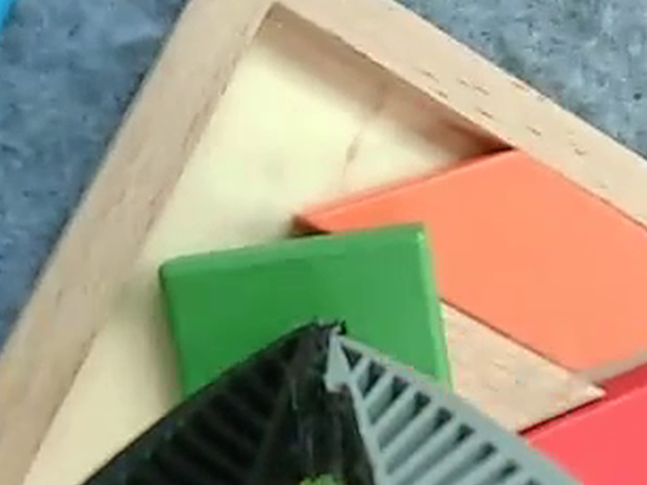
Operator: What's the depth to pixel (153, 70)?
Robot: 0.123 metres.
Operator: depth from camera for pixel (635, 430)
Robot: 0.144 metres.
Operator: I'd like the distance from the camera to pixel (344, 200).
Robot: 0.136 metres.
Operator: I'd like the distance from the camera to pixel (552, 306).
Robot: 0.140 metres.
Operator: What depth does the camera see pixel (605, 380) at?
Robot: 0.147 metres.
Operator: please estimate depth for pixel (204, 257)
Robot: 0.127 metres.
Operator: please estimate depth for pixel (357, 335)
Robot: 0.128 metres.
